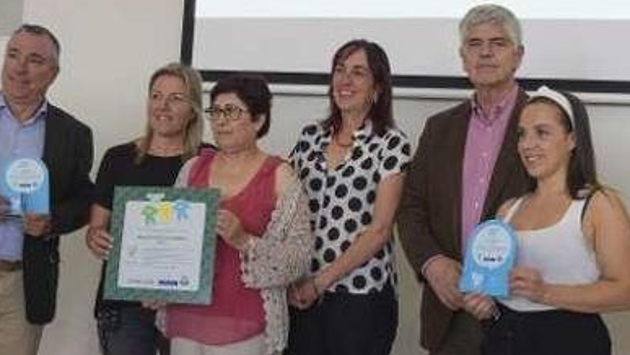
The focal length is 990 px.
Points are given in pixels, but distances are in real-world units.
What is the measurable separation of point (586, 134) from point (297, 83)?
5.62 feet

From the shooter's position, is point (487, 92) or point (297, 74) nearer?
point (487, 92)

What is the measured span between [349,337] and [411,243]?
1.04 feet

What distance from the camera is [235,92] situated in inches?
108

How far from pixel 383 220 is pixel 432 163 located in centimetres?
21

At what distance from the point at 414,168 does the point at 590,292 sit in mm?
786

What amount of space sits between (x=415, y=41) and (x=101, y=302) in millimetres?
1479

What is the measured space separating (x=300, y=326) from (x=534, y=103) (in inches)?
38.1

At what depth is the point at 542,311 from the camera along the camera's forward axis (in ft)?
7.06

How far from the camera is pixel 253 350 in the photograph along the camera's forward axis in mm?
2626

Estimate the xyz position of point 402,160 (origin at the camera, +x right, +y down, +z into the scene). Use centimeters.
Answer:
(25, -5, 278)

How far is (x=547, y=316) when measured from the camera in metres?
2.15

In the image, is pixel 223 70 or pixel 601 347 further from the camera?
pixel 223 70

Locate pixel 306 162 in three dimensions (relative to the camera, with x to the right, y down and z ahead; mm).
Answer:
(-21, -43, 2906)

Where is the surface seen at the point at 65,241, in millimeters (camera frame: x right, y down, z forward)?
(-1019, 269, 4148)

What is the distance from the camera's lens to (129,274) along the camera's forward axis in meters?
2.69

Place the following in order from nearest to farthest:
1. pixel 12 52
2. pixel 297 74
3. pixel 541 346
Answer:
pixel 541 346, pixel 12 52, pixel 297 74

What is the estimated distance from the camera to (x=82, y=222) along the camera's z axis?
10.0 ft

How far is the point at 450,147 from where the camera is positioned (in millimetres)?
2717

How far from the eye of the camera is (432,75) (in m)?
3.64

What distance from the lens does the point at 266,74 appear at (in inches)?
152

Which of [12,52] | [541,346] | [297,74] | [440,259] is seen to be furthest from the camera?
[297,74]

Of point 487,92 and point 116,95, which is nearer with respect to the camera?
point 487,92
